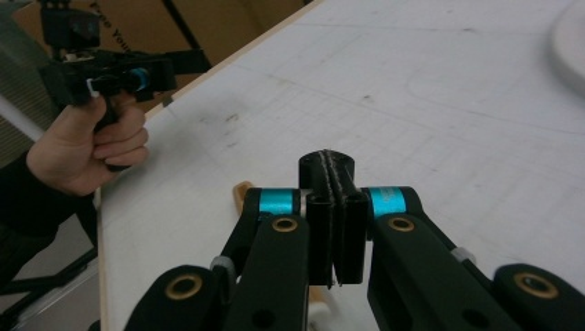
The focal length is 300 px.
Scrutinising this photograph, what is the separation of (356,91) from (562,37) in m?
0.146

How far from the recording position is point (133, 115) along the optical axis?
28.8 cm

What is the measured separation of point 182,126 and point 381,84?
0.254m

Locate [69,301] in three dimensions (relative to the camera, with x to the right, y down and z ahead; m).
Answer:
(-0.834, 0.511, 1.115)

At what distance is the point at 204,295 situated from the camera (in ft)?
0.161

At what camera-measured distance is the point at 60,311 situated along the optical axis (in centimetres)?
109.5

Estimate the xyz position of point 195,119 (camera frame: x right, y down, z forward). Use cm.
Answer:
(-12.5, -5.9, 38.8)

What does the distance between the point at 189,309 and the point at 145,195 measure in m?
0.287

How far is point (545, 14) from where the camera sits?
248 millimetres

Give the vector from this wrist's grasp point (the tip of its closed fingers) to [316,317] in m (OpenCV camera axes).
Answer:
(0.003, 0.068, 0.034)

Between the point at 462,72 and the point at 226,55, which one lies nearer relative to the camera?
the point at 462,72

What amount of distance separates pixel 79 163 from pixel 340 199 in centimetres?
28.8

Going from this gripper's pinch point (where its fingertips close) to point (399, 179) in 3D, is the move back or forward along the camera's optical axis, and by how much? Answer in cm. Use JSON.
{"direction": "forward", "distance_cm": 7.5}

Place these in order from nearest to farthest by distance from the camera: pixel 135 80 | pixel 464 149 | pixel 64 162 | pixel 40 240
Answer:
pixel 464 149, pixel 135 80, pixel 64 162, pixel 40 240

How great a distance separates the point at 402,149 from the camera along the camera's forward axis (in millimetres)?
205

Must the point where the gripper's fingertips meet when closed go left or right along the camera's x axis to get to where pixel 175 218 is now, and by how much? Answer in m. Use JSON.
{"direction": "left", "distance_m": 0.107}

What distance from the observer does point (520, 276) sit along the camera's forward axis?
5.2 centimetres

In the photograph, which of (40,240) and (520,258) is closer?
(520,258)

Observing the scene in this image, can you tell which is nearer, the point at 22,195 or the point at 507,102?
the point at 507,102

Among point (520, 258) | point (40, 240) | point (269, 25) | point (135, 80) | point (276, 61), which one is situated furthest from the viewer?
point (269, 25)

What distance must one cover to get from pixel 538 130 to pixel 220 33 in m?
1.822

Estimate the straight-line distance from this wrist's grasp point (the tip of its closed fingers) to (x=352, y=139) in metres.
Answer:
0.129

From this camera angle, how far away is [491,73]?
223 millimetres

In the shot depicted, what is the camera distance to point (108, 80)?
0.760 feet

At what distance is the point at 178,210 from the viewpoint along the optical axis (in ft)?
0.851

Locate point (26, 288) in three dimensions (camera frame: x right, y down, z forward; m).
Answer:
(-1.032, 0.482, 1.161)

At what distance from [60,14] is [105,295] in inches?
9.24
